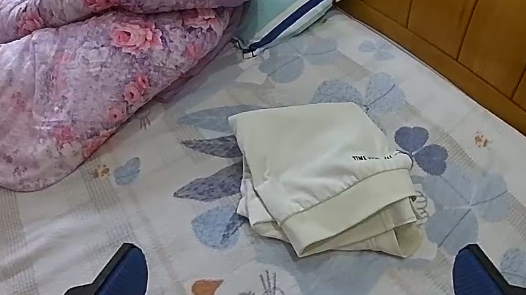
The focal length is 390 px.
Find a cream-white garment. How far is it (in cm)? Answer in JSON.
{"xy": [329, 171], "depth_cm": 67.5}
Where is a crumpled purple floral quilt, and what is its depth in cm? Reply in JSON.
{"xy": [15, 84], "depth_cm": 71.1}
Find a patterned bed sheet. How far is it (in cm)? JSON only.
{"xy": [146, 234], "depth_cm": 63.8}
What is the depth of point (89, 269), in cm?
57.2
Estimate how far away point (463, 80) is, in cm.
90.3
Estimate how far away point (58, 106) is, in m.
0.712
